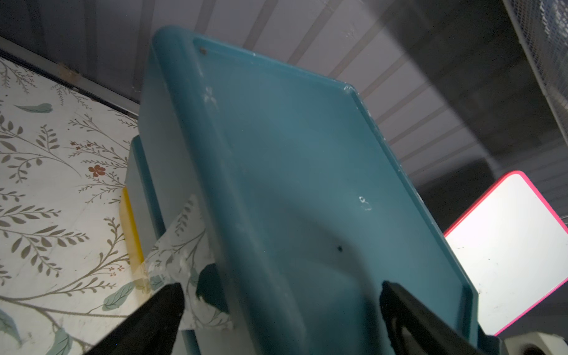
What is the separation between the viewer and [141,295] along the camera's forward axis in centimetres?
21.4

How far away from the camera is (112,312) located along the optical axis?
196 millimetres

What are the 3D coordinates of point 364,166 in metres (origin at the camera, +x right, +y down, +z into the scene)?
(0.057, -0.007, 0.150)

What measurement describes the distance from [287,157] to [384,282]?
0.07 m

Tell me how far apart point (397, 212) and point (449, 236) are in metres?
0.32

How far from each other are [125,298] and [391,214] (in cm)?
25.7

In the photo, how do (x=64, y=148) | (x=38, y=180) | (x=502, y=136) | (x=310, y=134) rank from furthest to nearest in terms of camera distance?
1. (x=502, y=136)
2. (x=64, y=148)
3. (x=38, y=180)
4. (x=310, y=134)

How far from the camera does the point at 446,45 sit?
257mm

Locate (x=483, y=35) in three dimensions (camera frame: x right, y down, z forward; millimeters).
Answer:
(232, -155, 246)

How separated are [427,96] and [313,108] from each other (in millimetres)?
262

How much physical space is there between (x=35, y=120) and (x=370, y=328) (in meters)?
0.36

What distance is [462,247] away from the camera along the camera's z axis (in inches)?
15.21

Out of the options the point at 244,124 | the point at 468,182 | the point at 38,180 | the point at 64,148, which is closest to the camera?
the point at 244,124

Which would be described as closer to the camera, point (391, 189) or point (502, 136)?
point (391, 189)

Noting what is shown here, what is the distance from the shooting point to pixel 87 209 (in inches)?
8.63

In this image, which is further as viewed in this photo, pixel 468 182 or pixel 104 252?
pixel 468 182

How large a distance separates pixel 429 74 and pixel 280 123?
0.925 ft

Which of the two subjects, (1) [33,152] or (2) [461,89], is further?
(2) [461,89]

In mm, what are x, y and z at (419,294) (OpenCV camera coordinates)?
(75, 61, 119)

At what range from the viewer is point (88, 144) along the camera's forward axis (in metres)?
0.24

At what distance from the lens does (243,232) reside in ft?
0.21

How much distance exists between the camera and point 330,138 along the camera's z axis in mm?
137

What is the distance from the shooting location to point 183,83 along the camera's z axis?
0.273ft
